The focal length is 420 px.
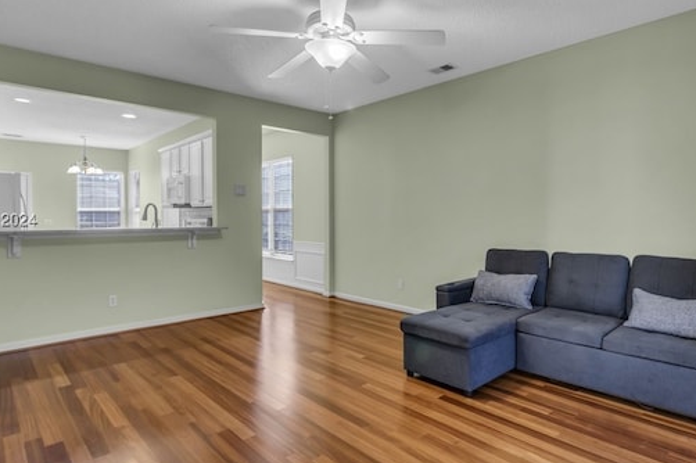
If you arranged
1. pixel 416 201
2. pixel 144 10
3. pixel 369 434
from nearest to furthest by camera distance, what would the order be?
pixel 369 434, pixel 144 10, pixel 416 201

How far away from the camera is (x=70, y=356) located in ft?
12.4

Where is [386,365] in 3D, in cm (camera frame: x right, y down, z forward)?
(32, 110, 343)

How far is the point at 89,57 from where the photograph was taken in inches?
158

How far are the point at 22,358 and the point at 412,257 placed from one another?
3864mm

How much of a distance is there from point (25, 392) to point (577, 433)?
3583 millimetres

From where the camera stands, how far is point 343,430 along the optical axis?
2408 mm

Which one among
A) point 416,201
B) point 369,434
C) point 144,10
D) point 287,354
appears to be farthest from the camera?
point 416,201

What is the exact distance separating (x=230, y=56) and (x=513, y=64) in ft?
8.88

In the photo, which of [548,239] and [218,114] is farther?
[218,114]

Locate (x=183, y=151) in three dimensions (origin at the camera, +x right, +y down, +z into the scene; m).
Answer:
(-2.50, -1.23, 6.54)

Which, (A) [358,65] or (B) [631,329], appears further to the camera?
(A) [358,65]

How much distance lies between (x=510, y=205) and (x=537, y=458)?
97.9 inches

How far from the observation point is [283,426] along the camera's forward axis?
8.12 feet

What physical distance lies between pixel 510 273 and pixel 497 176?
3.44 ft

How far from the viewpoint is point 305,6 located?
115 inches

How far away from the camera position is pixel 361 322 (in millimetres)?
4771

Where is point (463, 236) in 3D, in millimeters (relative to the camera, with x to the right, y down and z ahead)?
(1273, 52, 4466)

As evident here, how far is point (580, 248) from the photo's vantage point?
3.55m

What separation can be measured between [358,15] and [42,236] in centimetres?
348

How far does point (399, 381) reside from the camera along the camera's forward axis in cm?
308

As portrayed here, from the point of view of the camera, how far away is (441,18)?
3089 millimetres

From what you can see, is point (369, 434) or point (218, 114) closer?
point (369, 434)
